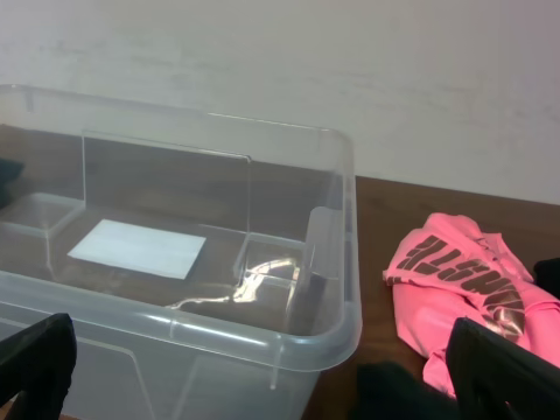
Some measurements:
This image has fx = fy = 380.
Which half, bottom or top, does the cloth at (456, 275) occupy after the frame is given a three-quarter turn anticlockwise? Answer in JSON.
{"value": "bottom"}
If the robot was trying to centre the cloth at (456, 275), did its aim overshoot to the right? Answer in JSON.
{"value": "no"}
